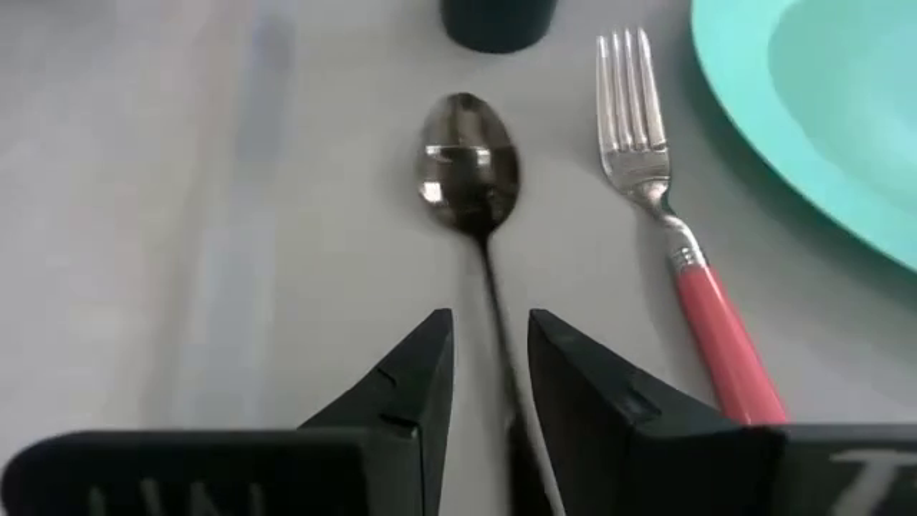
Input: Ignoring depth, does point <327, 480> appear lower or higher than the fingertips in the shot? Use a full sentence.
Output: Point <327, 480> is lower in the shot.
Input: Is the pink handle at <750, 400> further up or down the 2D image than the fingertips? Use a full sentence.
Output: The pink handle at <750, 400> is further down in the 2D image.
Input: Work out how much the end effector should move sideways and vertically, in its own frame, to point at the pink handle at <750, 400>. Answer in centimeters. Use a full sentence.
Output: In the gripper's own frame, pointing the fingers straight at the pink handle at <750, 400> calls for a shift of 7.9 cm to the right and 3.4 cm down.
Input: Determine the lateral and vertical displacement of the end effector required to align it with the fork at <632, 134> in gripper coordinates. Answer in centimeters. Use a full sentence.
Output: The alignment correction needed for the fork at <632, 134> in the gripper's frame is 6.3 cm to the right and 3.5 cm up.
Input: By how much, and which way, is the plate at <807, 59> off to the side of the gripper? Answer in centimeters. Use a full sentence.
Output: The lateral shift required before the jaws line up with the plate at <807, 59> is 15.8 cm to the right.
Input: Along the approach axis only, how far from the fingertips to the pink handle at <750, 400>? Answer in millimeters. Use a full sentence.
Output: For the fingertips to be even with the pink handle at <750, 400>, the arm must advance 20 mm.
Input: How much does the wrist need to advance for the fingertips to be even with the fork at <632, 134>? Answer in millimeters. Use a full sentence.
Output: Projected onto the approach axis, the distance from the fingertips to the fork at <632, 134> comes to 103 mm.
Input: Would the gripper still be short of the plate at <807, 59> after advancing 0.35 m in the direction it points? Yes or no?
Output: No
